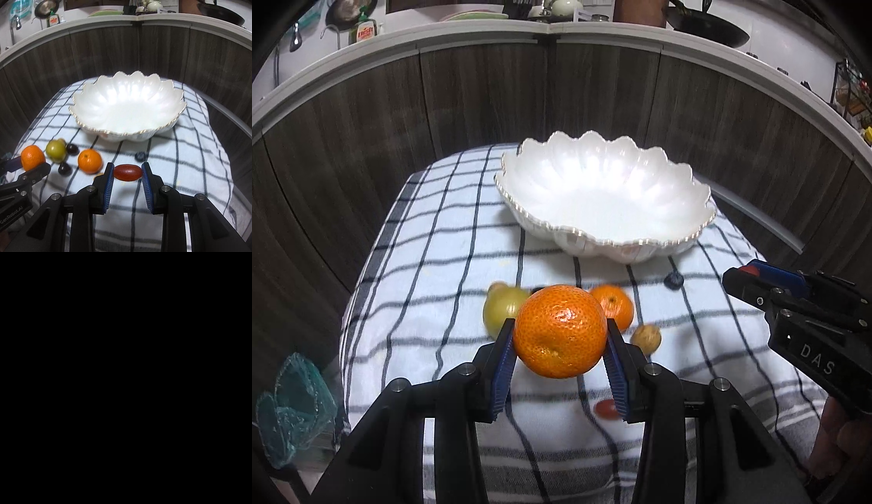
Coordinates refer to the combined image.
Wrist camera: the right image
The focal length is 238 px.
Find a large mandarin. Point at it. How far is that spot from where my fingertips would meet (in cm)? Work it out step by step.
Where the fingertips would meet: at (559, 325), depth: about 13.1 cm
Large mandarin: at (560, 330), depth: about 9.4 cm
Ahead = object depth - fingertip depth = 9.4 - 13.1 = -3.7 cm
Right of the fingertips: about 0.1 cm
Down from the fingertips: about -0.8 cm
Straight-line distance = sqrt(ahead^2 + right^2 + down^2) = sqrt((-3.7)^2 + 0.1^2 + (-0.8)^2) = 3.8 cm
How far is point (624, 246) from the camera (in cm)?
19.9
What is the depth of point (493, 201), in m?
0.333
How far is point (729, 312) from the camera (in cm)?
21.8
